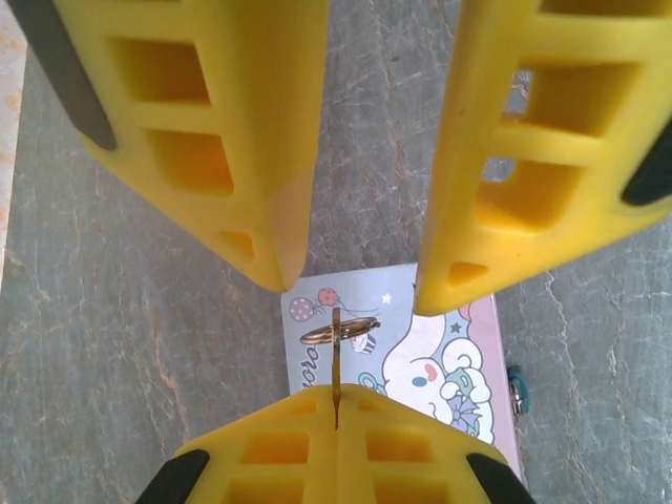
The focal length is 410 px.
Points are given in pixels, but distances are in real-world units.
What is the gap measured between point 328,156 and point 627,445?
287 mm

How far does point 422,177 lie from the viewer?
0.311 meters

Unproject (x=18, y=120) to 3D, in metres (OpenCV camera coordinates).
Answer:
(-0.389, -0.165, 0.508)

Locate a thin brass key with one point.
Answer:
(336,357)

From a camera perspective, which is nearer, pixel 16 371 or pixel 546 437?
pixel 546 437

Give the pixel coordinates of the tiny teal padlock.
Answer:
(515,389)

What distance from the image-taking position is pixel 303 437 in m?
0.070

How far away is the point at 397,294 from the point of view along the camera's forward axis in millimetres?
238

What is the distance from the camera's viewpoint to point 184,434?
0.384 m

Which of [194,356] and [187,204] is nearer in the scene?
[187,204]

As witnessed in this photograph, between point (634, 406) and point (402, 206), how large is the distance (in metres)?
0.197

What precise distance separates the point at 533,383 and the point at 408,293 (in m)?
0.119

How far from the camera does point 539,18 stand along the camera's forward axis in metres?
0.037

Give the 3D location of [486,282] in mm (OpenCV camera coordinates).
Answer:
(24, 5, 63)

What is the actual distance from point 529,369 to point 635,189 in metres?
0.265

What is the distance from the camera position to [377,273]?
0.799ft

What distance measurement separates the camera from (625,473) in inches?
9.99

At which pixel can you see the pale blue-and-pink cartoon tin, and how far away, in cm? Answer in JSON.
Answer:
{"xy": [420, 368], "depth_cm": 23.1}

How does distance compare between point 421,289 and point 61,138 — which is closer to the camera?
point 421,289

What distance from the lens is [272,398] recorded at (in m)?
0.350
